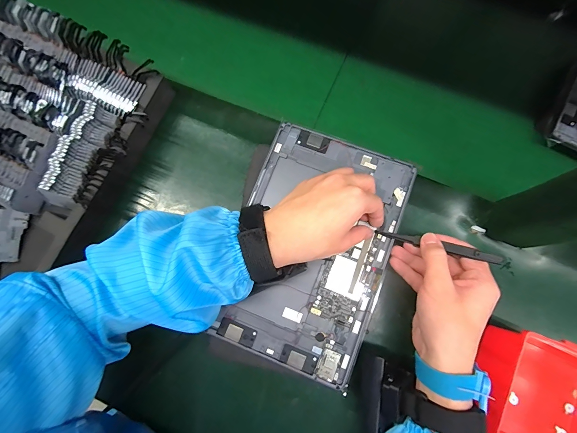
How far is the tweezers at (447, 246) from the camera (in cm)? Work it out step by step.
Edge pixels: (375, 232), (505, 261)
True size across the line of sight ≈ 13.6 cm
Size in pixels = √((505 - 375)² + (261 - 232)²) = 133 px
Focal length ≈ 290 px
Depth = focal length · true size / size in pixels = 290 · 13.6 / 133 = 29.7 cm
